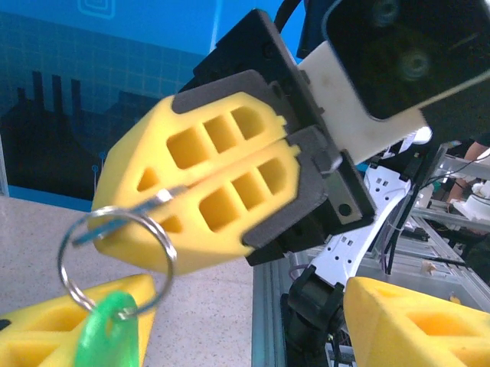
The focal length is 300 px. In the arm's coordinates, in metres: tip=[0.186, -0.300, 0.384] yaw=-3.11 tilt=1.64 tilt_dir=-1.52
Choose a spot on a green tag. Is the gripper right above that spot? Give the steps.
Green tag: pixel (108, 343)
Spot straight below the gripper: (249, 292)
Error right in the image ≈ -0.032 m
Error up in the image ≈ -0.027 m
Image right, in the arm's axes = (cos(yaw), sin(yaw)) = (cos(-3.11), sin(-3.11)) = (-1.000, -0.032)
Image up, in the arm's axes = (-sin(yaw), cos(yaw)) = (0.032, -1.000)
Move = error right × image right + error up × image up = -0.032 × (-1.000, -0.032) + (-0.027) × (0.032, -1.000) = (0.031, 0.028) m
Goal = tip + move = (0.186, -0.300) + (0.031, 0.028) = (0.217, -0.272) m
Length of the move = √(0.031² + 0.028²) = 0.042 m
Lined up (within 0.02 m)? 0.042 ≥ 0.02, so no
